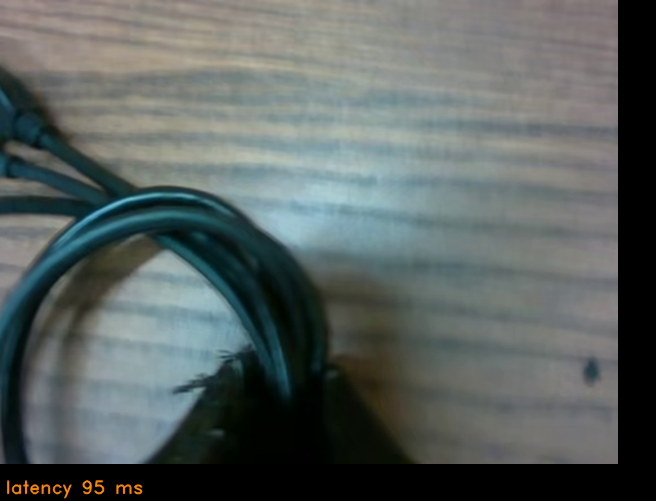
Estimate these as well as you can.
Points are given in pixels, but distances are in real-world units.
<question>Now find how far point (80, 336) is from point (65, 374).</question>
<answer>1.0 centimeters</answer>
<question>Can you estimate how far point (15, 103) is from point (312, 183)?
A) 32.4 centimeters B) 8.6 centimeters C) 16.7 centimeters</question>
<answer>B</answer>
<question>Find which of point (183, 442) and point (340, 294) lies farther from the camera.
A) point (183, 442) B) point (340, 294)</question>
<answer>B</answer>
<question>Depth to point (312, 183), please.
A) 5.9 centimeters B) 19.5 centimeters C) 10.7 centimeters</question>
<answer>C</answer>
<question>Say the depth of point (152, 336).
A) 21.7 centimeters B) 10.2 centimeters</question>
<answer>B</answer>
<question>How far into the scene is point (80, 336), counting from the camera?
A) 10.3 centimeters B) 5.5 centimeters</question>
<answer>A</answer>
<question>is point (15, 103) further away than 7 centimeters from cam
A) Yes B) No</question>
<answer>A</answer>
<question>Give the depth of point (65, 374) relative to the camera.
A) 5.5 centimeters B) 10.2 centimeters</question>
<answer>B</answer>
